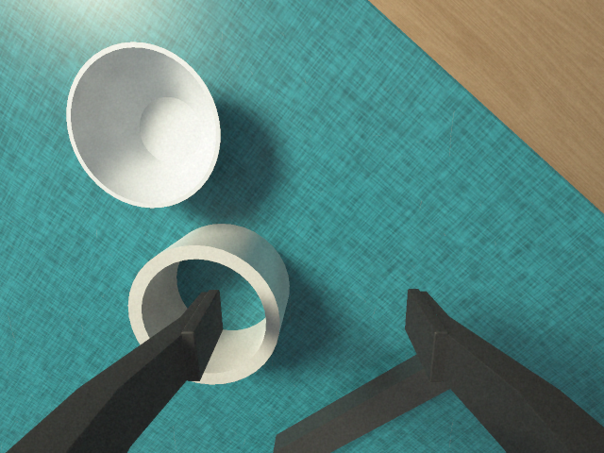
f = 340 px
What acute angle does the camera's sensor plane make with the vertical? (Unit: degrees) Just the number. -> 74
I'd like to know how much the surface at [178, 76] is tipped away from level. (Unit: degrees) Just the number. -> 57
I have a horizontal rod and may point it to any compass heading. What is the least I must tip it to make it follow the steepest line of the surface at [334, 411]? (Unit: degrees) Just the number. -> 89
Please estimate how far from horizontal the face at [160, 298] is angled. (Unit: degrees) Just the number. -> 90
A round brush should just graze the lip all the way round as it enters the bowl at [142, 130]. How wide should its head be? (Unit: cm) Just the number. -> 8.1
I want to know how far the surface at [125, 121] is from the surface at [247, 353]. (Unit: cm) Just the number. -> 16.5
